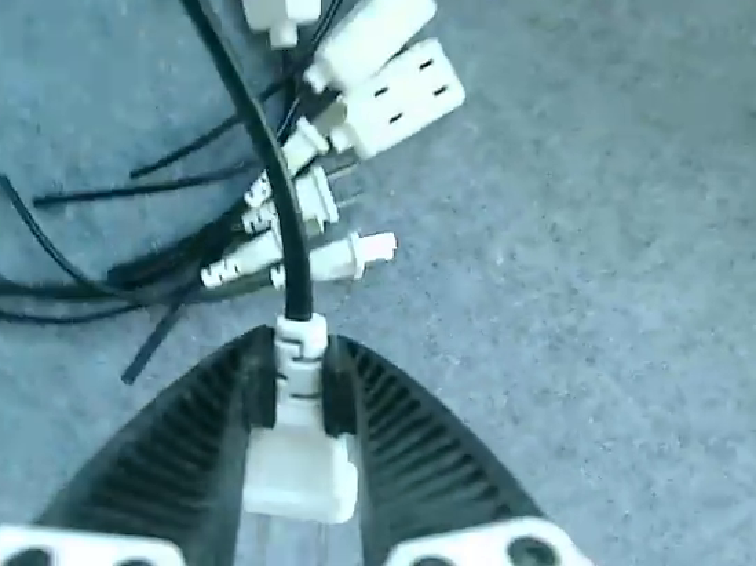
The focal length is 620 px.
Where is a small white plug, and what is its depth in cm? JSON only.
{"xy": [389, 18], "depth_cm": 24.1}
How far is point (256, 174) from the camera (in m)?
0.262
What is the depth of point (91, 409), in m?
0.256
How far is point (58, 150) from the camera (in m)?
0.250
